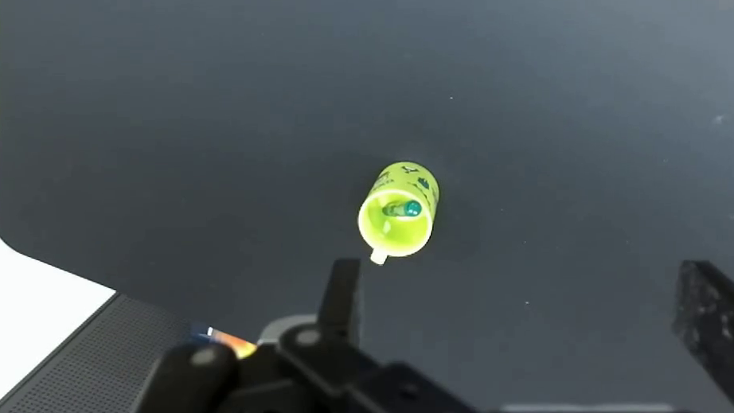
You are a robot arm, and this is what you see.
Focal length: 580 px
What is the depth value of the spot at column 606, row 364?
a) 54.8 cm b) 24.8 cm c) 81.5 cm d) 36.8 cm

c

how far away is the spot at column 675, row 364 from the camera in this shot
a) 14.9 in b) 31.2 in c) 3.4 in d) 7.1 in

b

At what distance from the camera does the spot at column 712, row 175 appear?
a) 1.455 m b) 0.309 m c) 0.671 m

c

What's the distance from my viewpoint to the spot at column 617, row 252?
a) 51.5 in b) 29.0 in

b

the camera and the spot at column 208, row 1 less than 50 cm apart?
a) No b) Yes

a

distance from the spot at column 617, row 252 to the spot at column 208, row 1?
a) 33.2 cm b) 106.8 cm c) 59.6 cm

c

